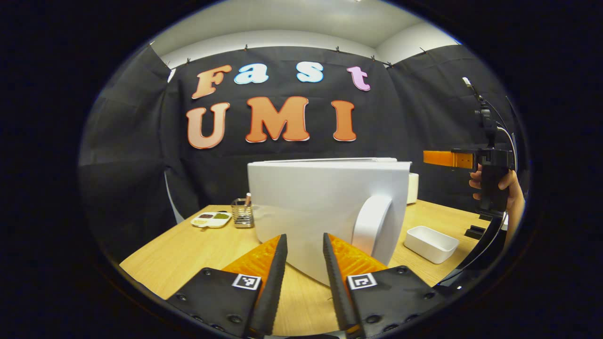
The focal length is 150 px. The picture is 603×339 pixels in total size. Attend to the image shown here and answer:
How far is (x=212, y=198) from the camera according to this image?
2.824 feet

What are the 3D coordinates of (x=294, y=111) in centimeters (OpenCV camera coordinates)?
(-4.1, -40.8, 83.7)

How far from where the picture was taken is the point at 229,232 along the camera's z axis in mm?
453

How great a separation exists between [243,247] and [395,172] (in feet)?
1.40

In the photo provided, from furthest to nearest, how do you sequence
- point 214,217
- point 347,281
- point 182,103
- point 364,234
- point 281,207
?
1. point 182,103
2. point 214,217
3. point 281,207
4. point 364,234
5. point 347,281

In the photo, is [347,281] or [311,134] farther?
[311,134]

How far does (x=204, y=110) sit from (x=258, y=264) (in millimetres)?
1016

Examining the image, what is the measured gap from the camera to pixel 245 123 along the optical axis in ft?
2.63

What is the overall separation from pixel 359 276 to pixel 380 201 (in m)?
0.08

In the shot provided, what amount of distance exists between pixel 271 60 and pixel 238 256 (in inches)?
50.46

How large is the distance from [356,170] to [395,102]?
1124 millimetres

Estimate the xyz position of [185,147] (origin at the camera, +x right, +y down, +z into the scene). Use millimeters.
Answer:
(-764, -182, 771)

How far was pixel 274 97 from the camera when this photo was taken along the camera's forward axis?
812 millimetres

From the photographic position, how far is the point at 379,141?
912mm

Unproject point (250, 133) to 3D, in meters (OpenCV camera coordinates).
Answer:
(-0.294, -0.250, 0.816)

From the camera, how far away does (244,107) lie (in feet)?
2.59

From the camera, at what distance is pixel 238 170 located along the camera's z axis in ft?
2.77

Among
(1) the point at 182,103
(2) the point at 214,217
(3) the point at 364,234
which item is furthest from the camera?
(1) the point at 182,103

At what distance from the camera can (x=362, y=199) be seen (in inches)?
5.66

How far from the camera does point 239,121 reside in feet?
2.61

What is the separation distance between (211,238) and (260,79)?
1022 mm

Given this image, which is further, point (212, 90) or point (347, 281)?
point (212, 90)
